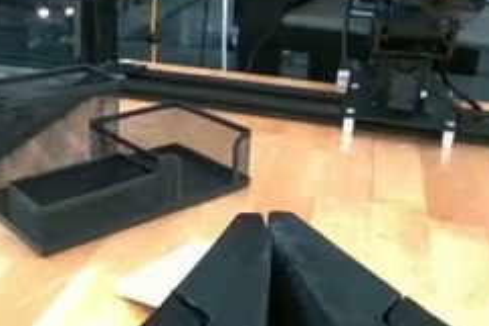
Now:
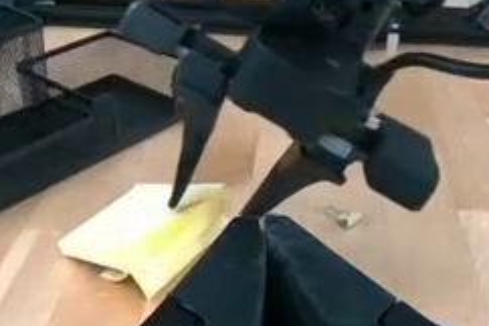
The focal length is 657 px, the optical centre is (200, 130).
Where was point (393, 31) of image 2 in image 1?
[448, 129]
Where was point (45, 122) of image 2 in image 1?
[112, 174]
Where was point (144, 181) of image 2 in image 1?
[199, 238]
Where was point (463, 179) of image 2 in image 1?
out of view
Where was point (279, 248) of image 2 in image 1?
on the gripper
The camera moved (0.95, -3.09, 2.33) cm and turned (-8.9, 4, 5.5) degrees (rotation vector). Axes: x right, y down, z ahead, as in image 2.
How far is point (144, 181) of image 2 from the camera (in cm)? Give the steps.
In image 1: (199, 238)
Lens distortion: small
Without the rotation = (199, 238) rotated by (8.9, -4, -5.5) degrees = (159, 137)
Parallax in y = 137 - 181 = -44 px
Pixels from centre = 137 - 130 = 7 px
Depth = (focal length * move down - pixels from centre * move ahead) / parallax = (657 * (-3.09) - 7 * 2.33) / (-44) = (-2030.13 - 16.31) / (-44) = -2046.44 / (-44) = 46.5 cm
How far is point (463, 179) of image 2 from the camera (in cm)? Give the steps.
In image 1: out of view, so can't triangulate
Estimated depth: about 47.3 cm
